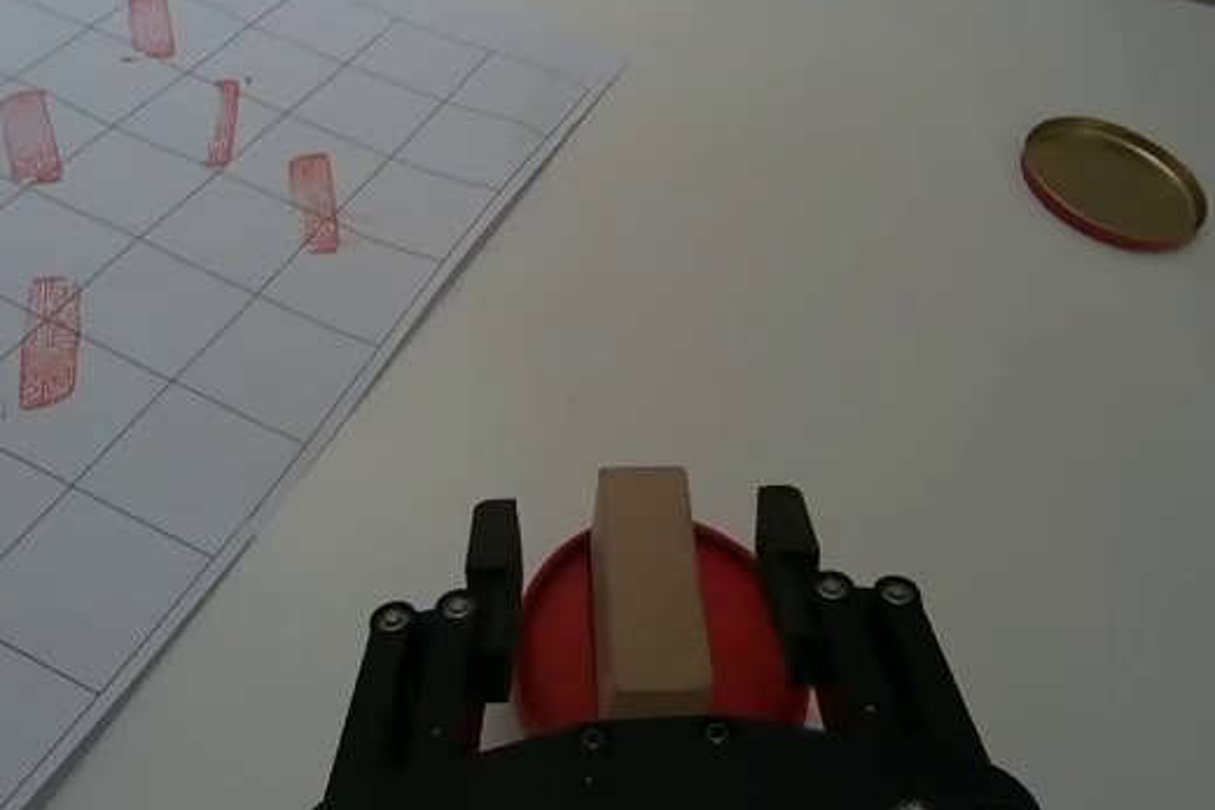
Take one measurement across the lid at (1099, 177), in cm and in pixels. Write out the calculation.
Actual size ≈ 7.3 cm
Opposite edges: (1024, 140), (1200, 228)
Size in the image = sqrt((1200 - 1024)^2 + (228 - 140)^2) = 197 px
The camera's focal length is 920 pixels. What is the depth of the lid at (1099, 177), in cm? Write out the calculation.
Distance from the camera = focal length * actual size / size in the image = 920 * 7.3 / 197 = 34.1 cm
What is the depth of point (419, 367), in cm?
26.7
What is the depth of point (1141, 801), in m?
0.218
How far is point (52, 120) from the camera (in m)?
0.297
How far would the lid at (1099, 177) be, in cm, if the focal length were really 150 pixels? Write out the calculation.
Distance from the camera = focal length * actual size / size in the image = 150 * 7.3 / 197 = 5.6 cm
